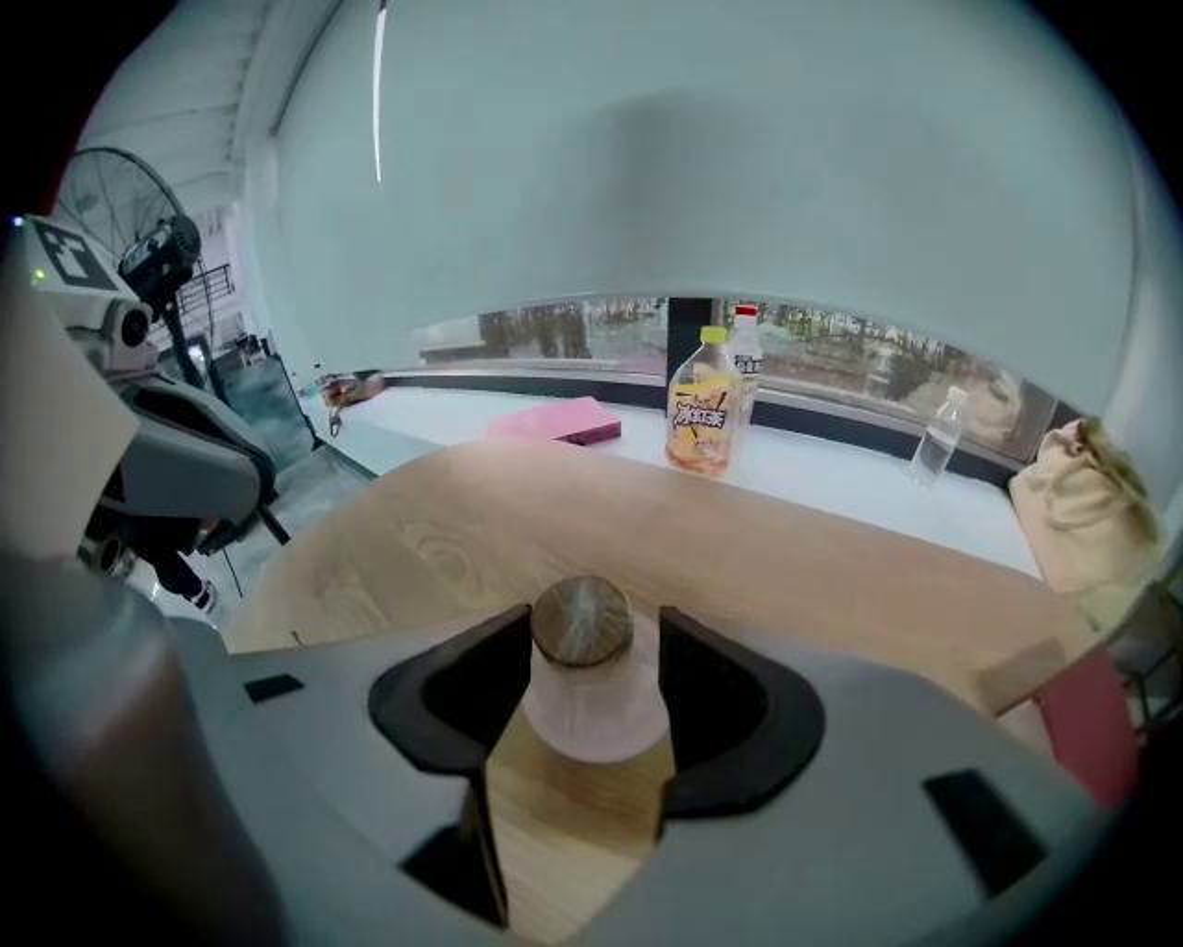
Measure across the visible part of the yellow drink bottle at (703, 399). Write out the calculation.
Physical size ≈ 9.4 cm
Endpoints: (668, 394), (739, 405)
Size in pixels = √((739 − 668)² + (405 − 394)²) = 72 px
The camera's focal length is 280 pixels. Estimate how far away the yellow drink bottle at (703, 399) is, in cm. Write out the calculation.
Distance from the camera = focal length × physical size / size in pixels = 280 × 9.4 / 72 = 36.6 cm
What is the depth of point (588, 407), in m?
0.598
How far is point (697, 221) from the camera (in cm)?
31.4
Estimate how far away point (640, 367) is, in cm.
71.0
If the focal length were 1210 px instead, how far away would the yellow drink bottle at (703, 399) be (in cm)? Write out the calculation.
Distance from the camera = focal length × physical size / size in pixels = 1210 × 9.4 / 72 = 158.0 cm
